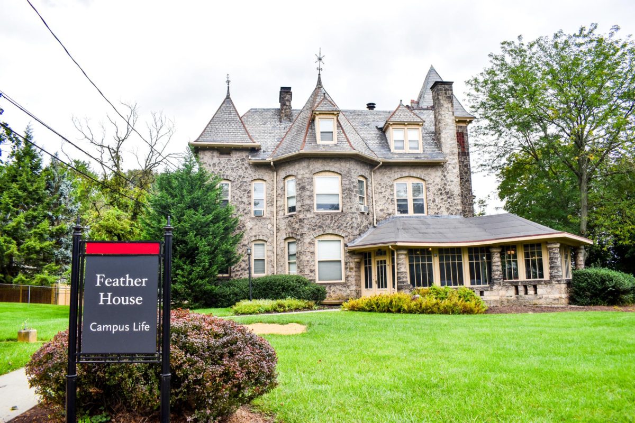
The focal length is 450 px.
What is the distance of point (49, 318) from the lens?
17.4m

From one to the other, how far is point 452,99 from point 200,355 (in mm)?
21912

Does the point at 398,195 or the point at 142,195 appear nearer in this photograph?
the point at 398,195

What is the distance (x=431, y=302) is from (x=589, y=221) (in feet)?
52.6

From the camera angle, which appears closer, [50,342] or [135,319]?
[135,319]

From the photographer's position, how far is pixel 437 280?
1902cm

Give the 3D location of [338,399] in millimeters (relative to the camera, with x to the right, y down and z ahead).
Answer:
(250, 2199, 5191)

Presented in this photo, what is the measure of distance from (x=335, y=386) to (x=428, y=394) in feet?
3.83

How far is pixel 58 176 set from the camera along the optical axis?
1271 inches

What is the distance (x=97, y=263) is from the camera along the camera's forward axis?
3.74 meters

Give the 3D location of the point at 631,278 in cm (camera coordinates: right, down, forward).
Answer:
(1312, 280, 1861)

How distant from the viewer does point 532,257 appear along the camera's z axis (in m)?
18.3

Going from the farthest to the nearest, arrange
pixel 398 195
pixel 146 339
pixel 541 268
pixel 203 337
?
pixel 398 195 → pixel 541 268 → pixel 203 337 → pixel 146 339

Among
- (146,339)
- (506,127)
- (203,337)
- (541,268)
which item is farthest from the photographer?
(506,127)

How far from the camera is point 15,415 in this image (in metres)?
4.77

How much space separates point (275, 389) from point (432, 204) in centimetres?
1807

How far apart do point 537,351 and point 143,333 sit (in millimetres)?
6764

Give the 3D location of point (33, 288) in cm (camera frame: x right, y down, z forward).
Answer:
(-1684, 460, 2642)

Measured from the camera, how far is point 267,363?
4.74 metres

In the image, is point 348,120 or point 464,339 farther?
point 348,120

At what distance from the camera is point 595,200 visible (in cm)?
2545

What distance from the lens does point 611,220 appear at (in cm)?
2442

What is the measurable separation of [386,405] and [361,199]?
17.0 m
